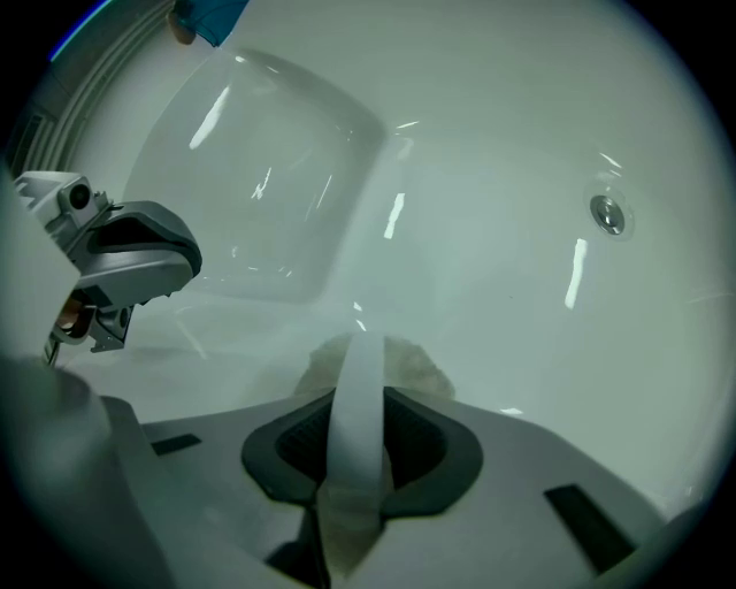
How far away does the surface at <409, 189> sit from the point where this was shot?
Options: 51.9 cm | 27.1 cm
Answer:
27.1 cm
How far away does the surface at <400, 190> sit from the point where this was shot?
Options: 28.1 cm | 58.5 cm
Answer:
28.1 cm
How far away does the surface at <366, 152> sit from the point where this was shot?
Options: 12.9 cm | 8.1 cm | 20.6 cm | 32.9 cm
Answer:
32.9 cm
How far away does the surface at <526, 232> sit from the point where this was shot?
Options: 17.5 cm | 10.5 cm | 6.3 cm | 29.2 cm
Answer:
17.5 cm
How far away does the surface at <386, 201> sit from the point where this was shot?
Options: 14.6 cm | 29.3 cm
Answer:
29.3 cm
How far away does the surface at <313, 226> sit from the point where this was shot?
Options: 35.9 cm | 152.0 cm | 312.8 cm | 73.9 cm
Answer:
35.9 cm
